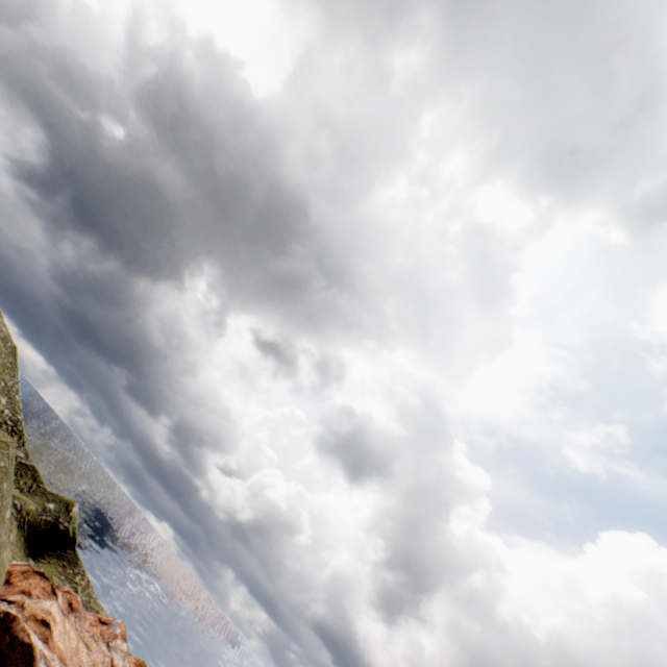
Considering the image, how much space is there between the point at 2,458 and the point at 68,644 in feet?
44.1

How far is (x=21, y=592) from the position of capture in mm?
22266

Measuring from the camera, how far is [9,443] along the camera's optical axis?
2372 centimetres

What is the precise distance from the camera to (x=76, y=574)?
3444cm

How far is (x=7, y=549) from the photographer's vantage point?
2358 centimetres

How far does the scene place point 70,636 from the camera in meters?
23.5

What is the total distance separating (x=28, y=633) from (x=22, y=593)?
176 inches

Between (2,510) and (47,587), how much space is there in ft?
23.1

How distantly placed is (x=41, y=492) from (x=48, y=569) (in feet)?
33.4

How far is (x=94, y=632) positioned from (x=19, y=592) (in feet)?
27.9

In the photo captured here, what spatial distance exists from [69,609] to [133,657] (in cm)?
1185

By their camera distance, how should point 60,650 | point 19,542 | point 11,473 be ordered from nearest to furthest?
1. point 60,650
2. point 11,473
3. point 19,542

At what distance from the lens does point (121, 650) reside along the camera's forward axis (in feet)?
91.7

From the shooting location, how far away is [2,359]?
158ft

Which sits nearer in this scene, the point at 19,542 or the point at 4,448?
the point at 4,448

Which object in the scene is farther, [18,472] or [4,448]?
[18,472]

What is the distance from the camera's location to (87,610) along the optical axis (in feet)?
105

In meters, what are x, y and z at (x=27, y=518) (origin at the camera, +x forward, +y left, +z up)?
(33.34, 30.58, -18.50)

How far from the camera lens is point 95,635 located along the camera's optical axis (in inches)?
1053

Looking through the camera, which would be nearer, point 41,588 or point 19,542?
point 41,588

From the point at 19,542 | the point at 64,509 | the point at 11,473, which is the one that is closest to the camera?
the point at 11,473

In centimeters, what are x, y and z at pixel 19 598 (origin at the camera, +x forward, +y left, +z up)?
(2092, 1971, -1664)

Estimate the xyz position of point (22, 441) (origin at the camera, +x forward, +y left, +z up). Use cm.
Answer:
(4344, 4052, -1405)
